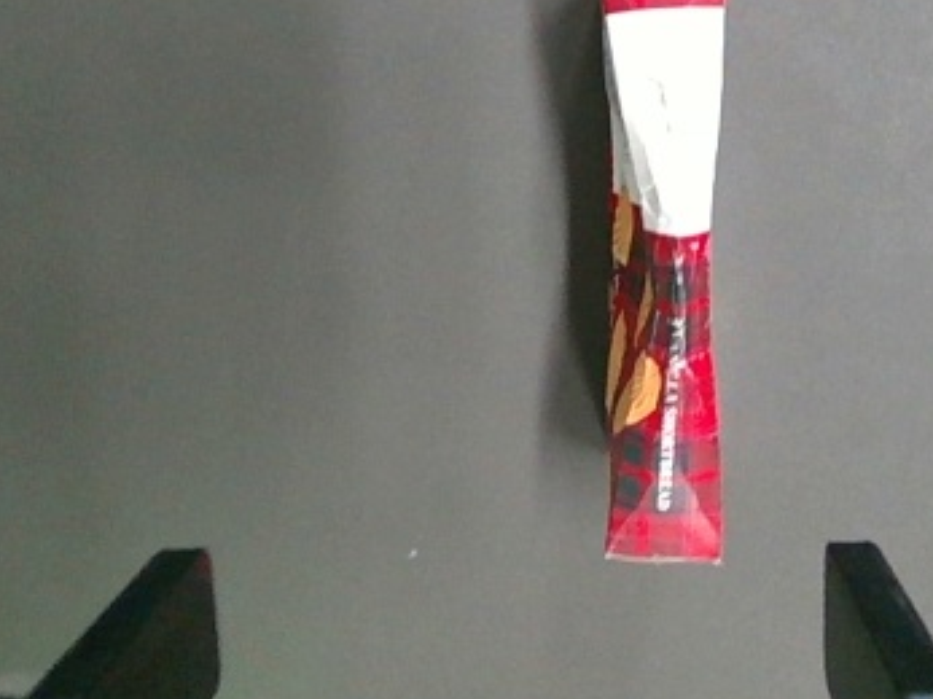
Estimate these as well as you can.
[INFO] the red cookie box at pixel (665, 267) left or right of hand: right
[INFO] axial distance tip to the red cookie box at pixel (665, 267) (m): 0.182
